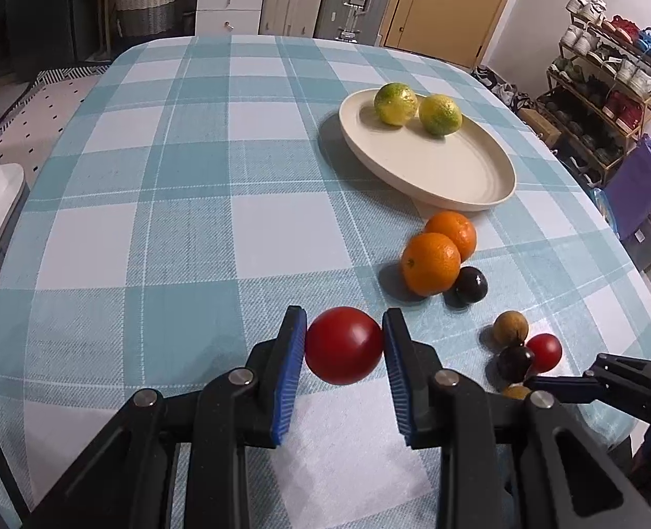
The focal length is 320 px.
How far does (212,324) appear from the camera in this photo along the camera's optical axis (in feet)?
0.657

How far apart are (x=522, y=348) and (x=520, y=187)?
272mm

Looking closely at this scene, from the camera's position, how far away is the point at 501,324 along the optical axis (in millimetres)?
219

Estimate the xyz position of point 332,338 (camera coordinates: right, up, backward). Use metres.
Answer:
(0.002, -0.028, -0.119)

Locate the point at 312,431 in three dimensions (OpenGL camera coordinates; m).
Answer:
(-0.009, -0.101, -0.174)

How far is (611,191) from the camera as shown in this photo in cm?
126.1

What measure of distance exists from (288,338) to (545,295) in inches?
11.41

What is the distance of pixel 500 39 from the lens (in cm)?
207.9

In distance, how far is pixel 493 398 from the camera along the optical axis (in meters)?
0.070

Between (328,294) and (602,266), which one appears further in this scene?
(602,266)

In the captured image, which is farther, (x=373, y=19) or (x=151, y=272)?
(x=373, y=19)

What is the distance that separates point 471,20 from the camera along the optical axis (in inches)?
78.30

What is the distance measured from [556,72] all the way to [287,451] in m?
2.374

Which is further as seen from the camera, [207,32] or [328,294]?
[207,32]

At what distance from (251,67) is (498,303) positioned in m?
0.469

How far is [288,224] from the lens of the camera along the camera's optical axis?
0.260m

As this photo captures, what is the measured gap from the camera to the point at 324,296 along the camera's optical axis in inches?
9.03

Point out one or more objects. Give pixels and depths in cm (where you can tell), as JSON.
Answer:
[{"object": "cream plate", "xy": [457, 167], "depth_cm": 34.8}, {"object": "red tomato", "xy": [343, 345], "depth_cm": 11.7}, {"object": "dark plum", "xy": [471, 286], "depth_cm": 23.1}, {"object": "purple bag", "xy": [645, 188]}, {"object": "table", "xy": [171, 178], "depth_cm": 26.4}, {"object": "shoe rack", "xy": [608, 74]}]
